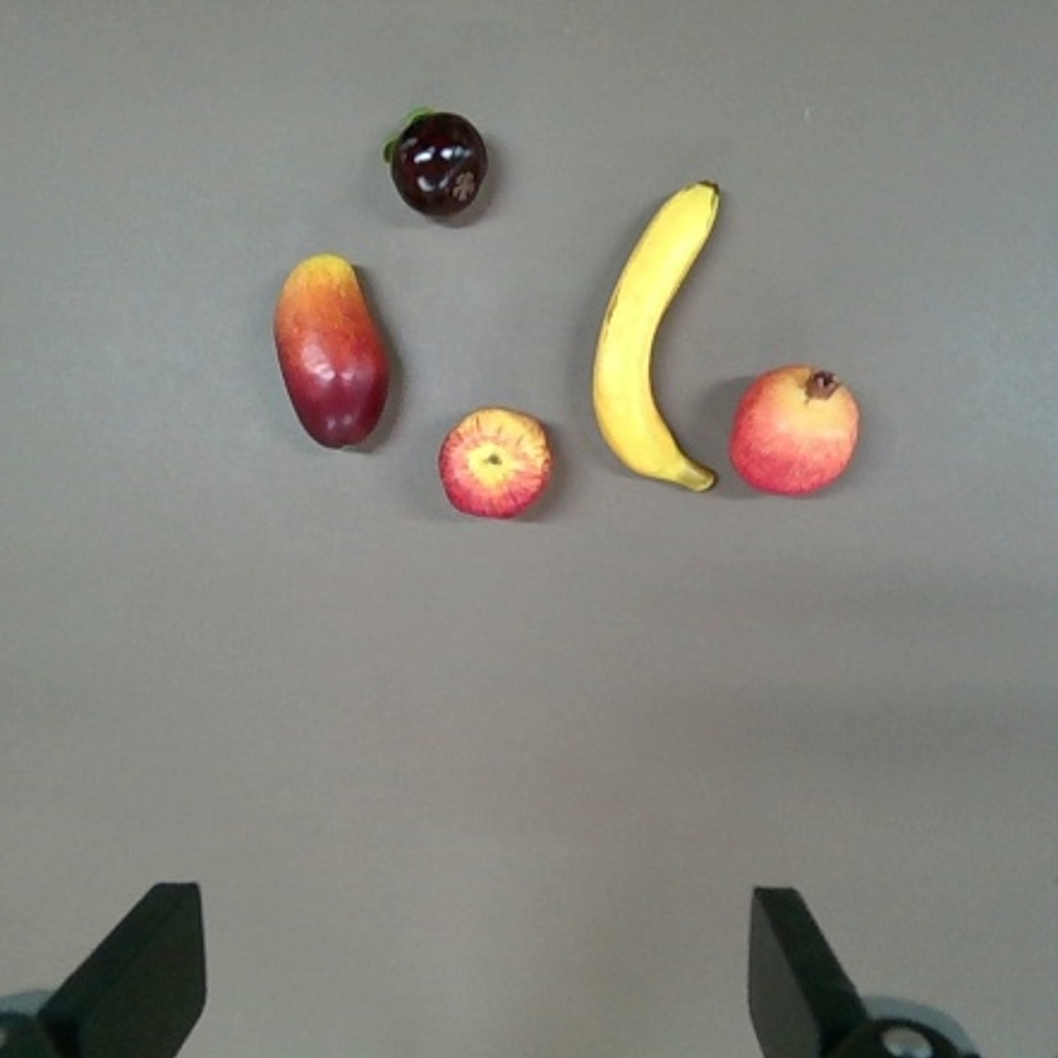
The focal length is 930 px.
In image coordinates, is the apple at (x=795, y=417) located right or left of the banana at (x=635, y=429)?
Right.
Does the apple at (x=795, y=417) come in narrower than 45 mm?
No.
